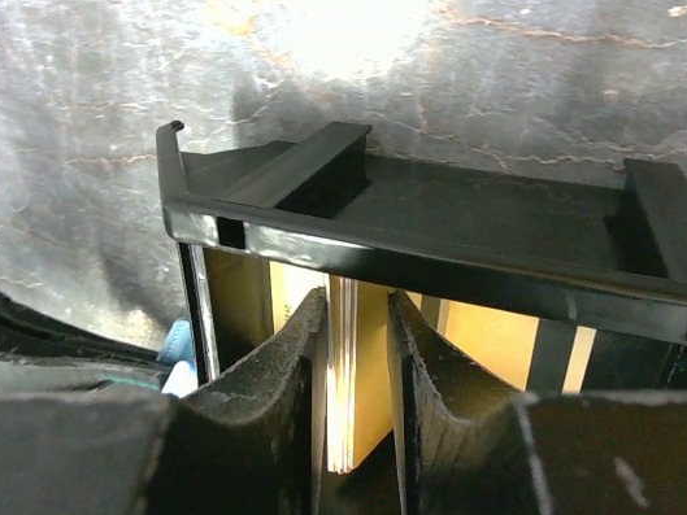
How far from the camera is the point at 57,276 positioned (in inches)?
10.50

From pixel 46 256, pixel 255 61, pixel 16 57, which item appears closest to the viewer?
pixel 255 61

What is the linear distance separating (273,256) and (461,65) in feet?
0.277

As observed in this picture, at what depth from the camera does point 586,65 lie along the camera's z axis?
137 mm

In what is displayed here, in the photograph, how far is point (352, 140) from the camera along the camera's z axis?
152 mm

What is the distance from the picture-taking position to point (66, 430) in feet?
0.111

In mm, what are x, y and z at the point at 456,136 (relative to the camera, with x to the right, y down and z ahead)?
(36, -38, 159)

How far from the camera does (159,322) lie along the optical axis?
0.836 feet

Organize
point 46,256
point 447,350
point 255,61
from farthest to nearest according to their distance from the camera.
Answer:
point 46,256 > point 255,61 > point 447,350

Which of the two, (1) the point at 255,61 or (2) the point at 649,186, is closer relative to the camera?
(2) the point at 649,186

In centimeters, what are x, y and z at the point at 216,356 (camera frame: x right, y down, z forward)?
(-3.9, 3.0, 15.7)

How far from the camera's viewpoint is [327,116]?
0.172 m

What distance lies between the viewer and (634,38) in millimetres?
130

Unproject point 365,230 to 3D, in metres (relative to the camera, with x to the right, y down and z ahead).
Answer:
(0.005, -0.006, 0.105)

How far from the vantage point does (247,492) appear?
3.1 cm

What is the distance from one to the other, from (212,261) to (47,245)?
0.159 metres

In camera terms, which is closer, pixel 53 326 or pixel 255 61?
pixel 255 61

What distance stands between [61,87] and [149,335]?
123 mm

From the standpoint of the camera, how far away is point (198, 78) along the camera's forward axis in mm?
182

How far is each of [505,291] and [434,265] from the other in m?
0.014

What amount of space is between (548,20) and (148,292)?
0.669 ft

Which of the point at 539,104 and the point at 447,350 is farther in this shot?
the point at 539,104

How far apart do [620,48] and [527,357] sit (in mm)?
100
